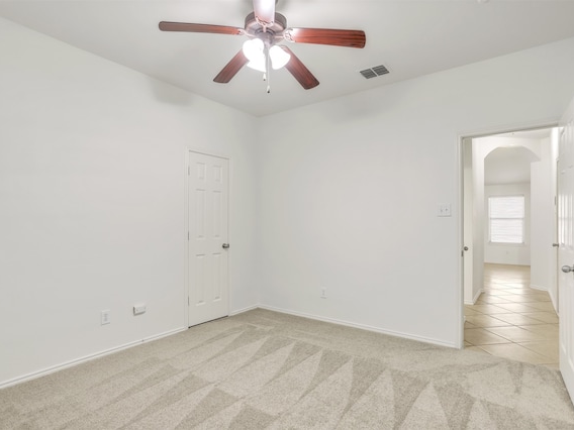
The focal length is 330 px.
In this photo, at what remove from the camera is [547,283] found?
19.1 feet

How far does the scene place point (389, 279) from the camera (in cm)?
363

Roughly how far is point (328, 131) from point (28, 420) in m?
3.79

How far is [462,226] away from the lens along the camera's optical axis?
326 centimetres

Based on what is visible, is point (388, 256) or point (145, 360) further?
point (388, 256)

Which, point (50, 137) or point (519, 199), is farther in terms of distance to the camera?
point (519, 199)

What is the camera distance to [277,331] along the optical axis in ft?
12.1

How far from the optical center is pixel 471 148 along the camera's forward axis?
4944 mm

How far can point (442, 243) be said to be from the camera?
3302mm

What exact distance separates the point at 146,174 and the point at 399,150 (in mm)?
2725

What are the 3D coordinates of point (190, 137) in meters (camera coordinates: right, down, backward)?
(-1.14, -0.91, -3.89)

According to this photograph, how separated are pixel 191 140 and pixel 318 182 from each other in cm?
165

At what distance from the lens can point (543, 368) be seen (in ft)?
8.95

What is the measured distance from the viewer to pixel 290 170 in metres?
4.51

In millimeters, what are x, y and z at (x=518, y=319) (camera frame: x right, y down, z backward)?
(2945, 1327, -4158)

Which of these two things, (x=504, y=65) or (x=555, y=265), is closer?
(x=504, y=65)

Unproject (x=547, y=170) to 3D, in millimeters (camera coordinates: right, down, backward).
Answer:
(4567, -789, -5747)

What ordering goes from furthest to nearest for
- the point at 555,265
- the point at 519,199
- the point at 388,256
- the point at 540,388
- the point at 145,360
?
the point at 519,199 > the point at 555,265 > the point at 388,256 > the point at 145,360 > the point at 540,388

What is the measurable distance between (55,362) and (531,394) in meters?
3.69

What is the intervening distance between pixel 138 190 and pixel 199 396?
207cm

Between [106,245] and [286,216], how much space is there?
2.24m

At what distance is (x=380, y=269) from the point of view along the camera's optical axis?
3.70m

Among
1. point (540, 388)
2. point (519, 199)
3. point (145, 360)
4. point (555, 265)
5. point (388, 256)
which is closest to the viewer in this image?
point (540, 388)
